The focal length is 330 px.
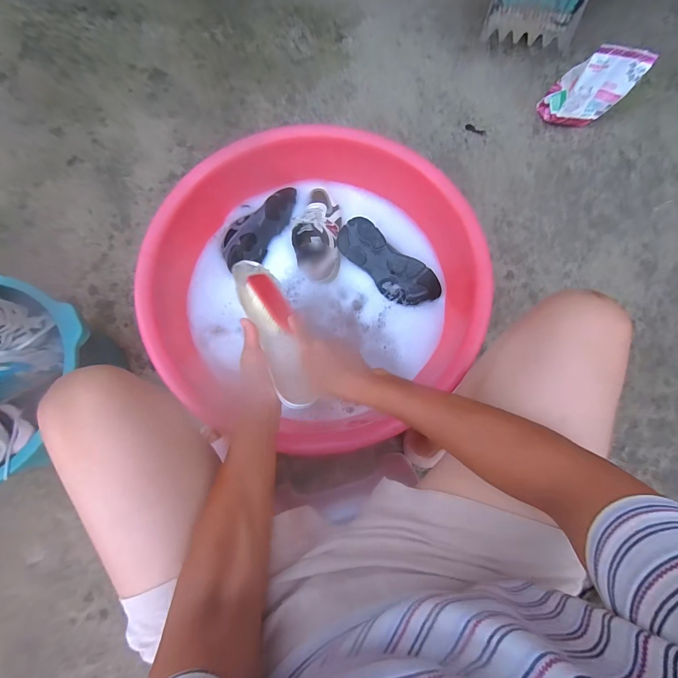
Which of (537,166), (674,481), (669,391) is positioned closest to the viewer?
(674,481)

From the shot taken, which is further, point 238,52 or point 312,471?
point 238,52

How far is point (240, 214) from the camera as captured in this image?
81.6cm

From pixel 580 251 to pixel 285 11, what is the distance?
4.067 feet

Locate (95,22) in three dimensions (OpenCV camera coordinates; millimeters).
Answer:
(-814, -1056, 1095)

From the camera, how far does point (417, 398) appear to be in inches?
13.58

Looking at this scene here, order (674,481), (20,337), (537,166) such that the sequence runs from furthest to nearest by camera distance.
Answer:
(537,166), (674,481), (20,337)

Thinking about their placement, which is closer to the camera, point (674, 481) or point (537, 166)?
point (674, 481)

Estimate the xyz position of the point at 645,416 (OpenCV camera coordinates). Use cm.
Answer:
(76.7, 19.4, 82.1)

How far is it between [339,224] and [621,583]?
2.498 ft

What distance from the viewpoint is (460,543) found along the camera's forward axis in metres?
0.340

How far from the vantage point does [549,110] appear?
0.982 meters

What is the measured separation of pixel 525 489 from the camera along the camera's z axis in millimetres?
286

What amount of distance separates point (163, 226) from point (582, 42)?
1.486 meters

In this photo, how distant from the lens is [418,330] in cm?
76.9

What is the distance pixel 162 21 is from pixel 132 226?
2.480 feet

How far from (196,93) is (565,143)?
1.133m

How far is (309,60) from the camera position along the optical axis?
106.0 cm

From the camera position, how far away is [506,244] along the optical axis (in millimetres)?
900

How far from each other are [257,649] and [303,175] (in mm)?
868

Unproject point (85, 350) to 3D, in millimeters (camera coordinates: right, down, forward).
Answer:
(-594, 26, 768)

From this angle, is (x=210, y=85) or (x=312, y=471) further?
(x=210, y=85)

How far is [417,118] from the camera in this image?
100.9 cm
